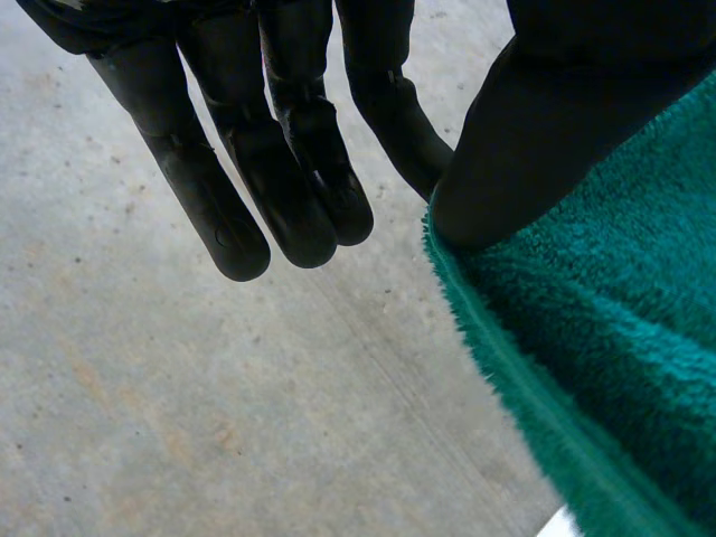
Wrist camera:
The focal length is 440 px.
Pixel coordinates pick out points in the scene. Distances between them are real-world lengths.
**Question:** distance between the point at (x=113, y=265) and the point at (x=467, y=104)? No need to be exact.
**Answer:** About 69 centimeters

**Question:** distance between the point at (x=269, y=408) and the point at (x=536, y=487)? No need to be exact.
**Answer:** About 43 centimeters

**Question:** distance between the point at (x=169, y=349) and the point at (x=1, y=253)? No need to be exact.
**Answer:** About 28 centimeters

**Question:** Looking at this photo, what's the depth of the point at (x=169, y=349)? No need to be exact.
**Answer:** About 63 centimeters

**Question:** Say the depth of the point at (x=536, y=487). No need to be exact.
**Answer:** About 68 centimeters

**Question:** How far off is the point at (x=258, y=293) from whoever took this picture? No need to be exact.
**Answer:** About 68 centimeters

**Question:** Estimate the distance from the camera to the point at (x=467, y=104). No need to be exact.
**Answer:** About 85 centimeters

